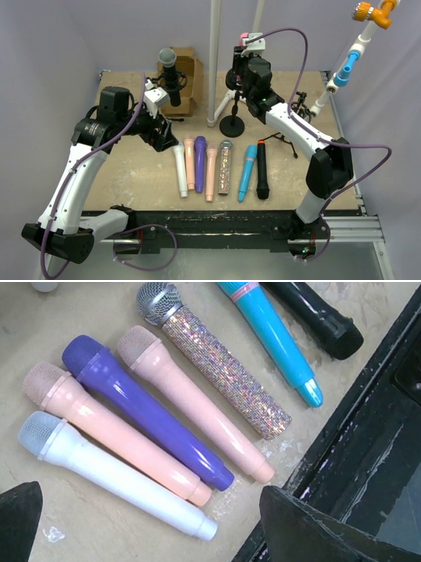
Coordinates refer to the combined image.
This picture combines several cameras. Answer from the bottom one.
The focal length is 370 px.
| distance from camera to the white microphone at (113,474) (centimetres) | 38 |
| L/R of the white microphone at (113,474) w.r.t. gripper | left |
